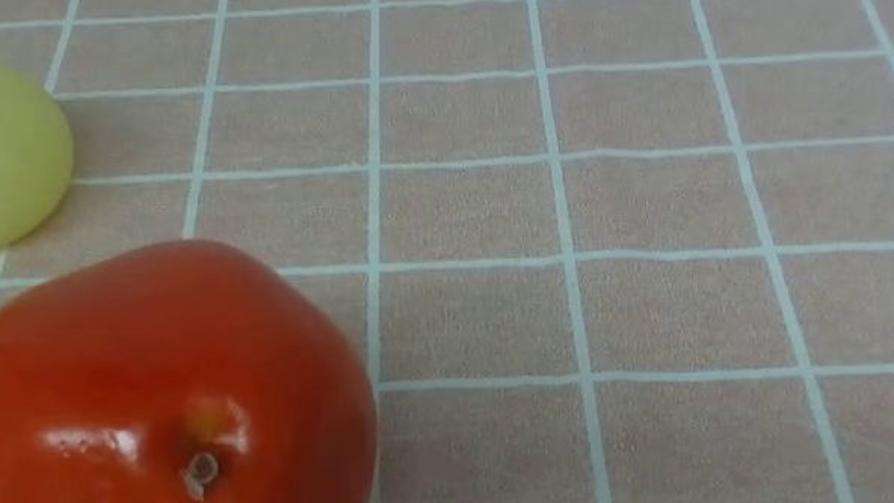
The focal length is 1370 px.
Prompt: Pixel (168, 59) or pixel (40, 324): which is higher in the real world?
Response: Pixel (40, 324)

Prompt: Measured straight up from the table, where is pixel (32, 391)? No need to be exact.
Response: 7 centimetres

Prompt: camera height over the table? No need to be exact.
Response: 24 centimetres

